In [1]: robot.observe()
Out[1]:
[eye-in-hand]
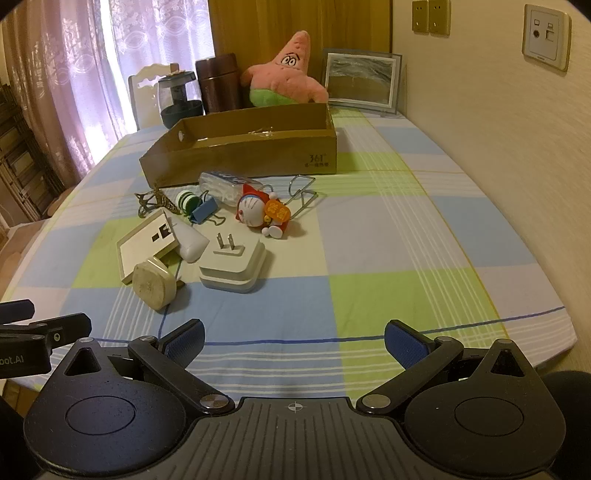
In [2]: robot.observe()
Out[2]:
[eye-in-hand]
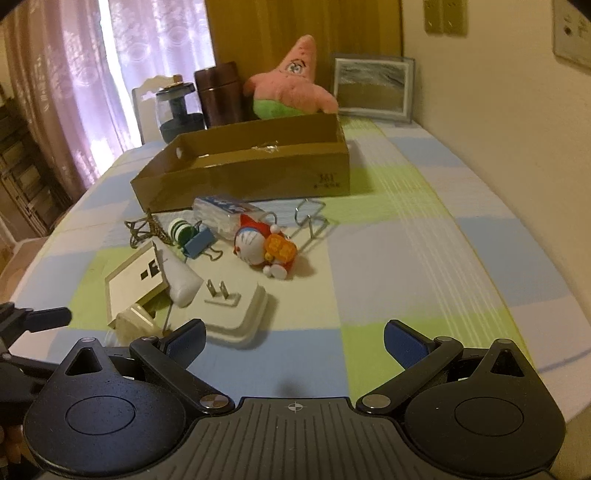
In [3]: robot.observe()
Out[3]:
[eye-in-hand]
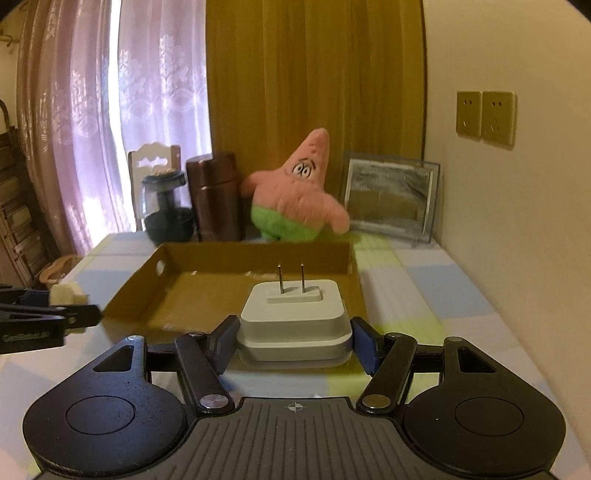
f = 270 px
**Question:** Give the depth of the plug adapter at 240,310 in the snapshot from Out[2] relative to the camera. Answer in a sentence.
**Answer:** The depth is 8.9 inches.

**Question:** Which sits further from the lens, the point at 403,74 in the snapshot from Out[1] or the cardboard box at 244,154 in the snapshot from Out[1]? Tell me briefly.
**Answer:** The point at 403,74 in the snapshot from Out[1].

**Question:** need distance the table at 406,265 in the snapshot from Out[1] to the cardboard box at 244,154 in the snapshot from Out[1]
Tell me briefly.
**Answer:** roughly 11.4 inches

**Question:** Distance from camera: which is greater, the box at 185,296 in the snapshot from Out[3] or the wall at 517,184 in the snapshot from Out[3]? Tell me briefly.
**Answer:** The box, I'd say.

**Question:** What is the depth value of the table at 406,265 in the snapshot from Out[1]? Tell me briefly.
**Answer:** Estimated at 11.4 inches.

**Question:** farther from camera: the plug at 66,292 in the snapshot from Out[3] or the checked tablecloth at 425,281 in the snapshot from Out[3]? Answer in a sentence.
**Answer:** The farther one is the checked tablecloth.

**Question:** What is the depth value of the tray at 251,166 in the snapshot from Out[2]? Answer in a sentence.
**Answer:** I'd estimate 14.0 inches.

